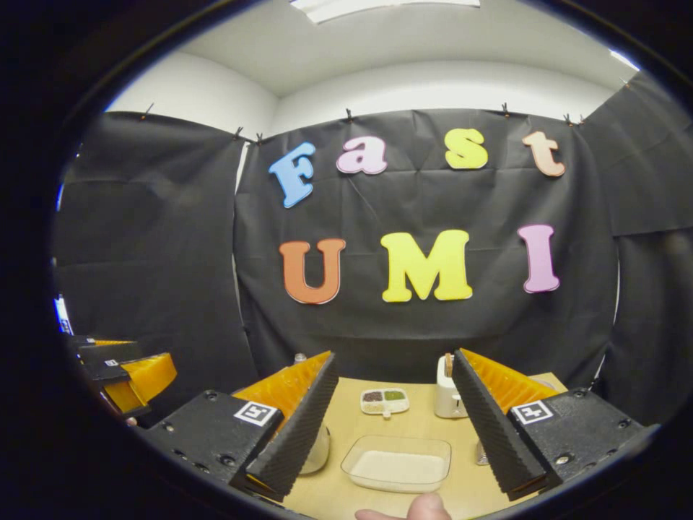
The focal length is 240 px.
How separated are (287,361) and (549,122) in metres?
2.008

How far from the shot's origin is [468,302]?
2.583 feet

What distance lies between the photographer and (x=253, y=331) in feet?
3.544

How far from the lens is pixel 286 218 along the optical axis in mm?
1071

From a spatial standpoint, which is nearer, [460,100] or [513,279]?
[513,279]

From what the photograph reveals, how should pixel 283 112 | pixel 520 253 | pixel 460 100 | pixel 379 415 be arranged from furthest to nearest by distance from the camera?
pixel 283 112, pixel 460 100, pixel 520 253, pixel 379 415

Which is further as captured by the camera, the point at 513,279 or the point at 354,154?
the point at 354,154

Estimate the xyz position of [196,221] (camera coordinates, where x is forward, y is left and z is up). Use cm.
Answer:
(91.9, 72.5, 20.4)

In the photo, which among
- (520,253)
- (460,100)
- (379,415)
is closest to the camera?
(379,415)

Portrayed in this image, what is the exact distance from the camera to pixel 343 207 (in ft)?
3.276

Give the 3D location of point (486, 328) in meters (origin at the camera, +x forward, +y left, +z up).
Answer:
(0.740, -0.531, -0.308)

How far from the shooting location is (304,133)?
1072 mm

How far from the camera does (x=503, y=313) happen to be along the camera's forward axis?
722 millimetres

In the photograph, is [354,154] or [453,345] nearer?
[453,345]

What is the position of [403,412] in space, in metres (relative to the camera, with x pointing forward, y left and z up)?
(0.565, -0.151, -0.542)

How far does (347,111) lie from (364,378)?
1.488 metres

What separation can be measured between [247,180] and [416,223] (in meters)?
0.916

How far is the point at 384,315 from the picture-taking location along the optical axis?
35.28 inches

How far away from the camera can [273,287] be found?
3.454 feet

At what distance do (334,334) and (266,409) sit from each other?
36.66 inches

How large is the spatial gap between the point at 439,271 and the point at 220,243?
0.965 meters

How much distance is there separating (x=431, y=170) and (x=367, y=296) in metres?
0.671

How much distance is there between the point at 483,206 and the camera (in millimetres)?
807
